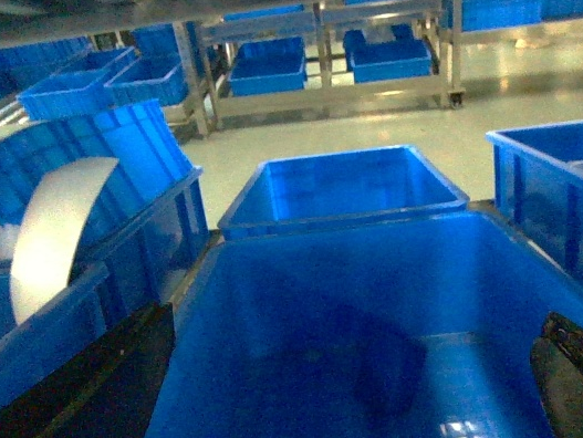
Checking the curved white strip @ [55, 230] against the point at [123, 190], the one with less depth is the curved white strip @ [55, 230].
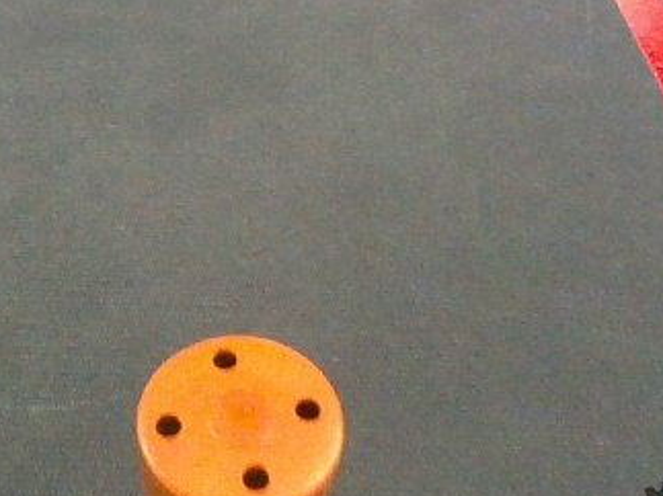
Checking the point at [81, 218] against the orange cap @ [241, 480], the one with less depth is the orange cap @ [241, 480].
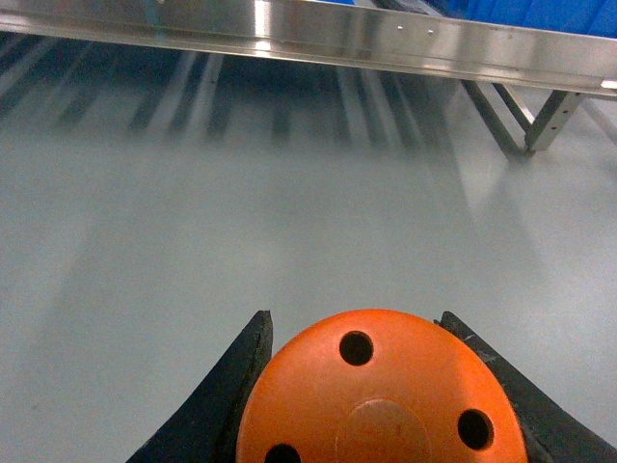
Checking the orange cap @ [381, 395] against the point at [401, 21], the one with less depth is the orange cap @ [381, 395].
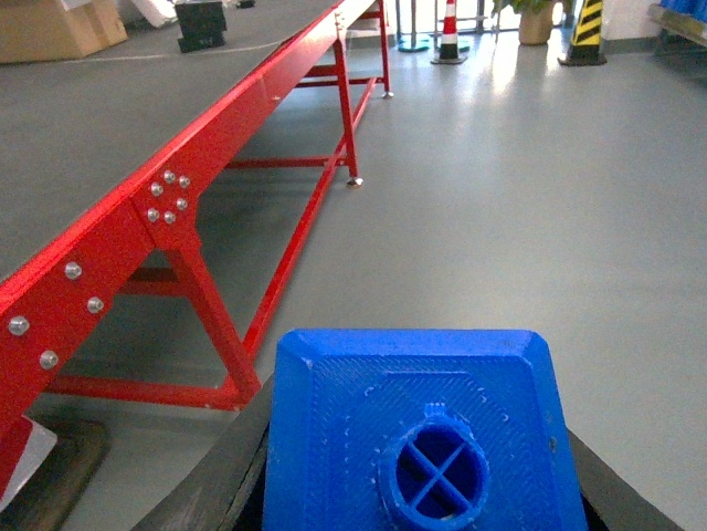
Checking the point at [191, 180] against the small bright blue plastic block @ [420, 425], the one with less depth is the small bright blue plastic block @ [420, 425].
